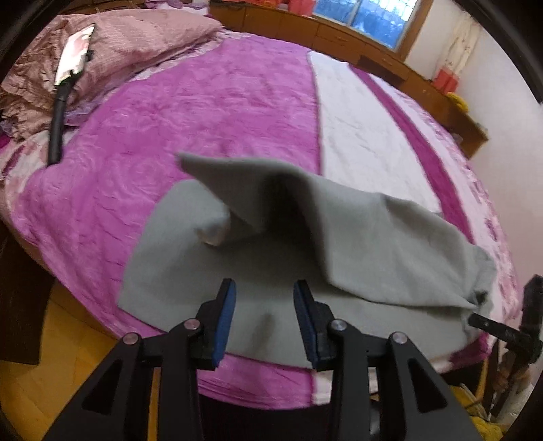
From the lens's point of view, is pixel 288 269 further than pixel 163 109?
No

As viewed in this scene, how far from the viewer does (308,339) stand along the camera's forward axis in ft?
0.26

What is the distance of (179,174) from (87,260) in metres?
0.13

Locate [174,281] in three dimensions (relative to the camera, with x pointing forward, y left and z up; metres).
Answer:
(0.139, 0.064, -0.036)

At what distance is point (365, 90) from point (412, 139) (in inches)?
13.43

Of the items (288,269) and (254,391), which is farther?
(288,269)

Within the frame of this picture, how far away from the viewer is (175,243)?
151 mm

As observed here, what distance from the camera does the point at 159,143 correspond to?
0.22m

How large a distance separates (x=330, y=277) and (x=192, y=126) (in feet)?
0.82

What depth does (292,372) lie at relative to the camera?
140 mm

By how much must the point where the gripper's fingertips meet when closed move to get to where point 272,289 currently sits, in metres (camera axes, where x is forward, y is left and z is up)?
(0.026, -0.008, -0.009)

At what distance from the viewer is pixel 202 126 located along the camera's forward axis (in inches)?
9.92

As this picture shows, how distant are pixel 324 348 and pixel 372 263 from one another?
0.15 m

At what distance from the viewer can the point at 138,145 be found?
0.675 ft

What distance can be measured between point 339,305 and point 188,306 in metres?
0.12

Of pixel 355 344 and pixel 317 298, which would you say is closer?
pixel 355 344

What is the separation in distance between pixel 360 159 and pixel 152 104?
14.14 inches

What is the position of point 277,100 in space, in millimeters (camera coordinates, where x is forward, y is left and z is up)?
(359, -30, 266)

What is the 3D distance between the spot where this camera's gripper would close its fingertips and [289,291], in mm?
38

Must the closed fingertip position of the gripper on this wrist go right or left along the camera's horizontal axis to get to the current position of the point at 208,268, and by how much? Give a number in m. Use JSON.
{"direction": "left", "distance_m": 0.041}

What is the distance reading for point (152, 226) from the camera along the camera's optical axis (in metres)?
0.15

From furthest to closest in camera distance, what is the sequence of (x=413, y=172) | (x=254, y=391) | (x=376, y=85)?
(x=376, y=85) → (x=413, y=172) → (x=254, y=391)

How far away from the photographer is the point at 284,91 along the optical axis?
394 mm

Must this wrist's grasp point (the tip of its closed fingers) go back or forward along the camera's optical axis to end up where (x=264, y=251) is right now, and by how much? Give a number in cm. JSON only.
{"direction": "forward", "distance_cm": 3.8}

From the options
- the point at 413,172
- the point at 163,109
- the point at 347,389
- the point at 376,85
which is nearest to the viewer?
the point at 347,389

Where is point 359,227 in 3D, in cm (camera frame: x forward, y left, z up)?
(18.3, -9.2, 0.4)

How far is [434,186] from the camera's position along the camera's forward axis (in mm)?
347
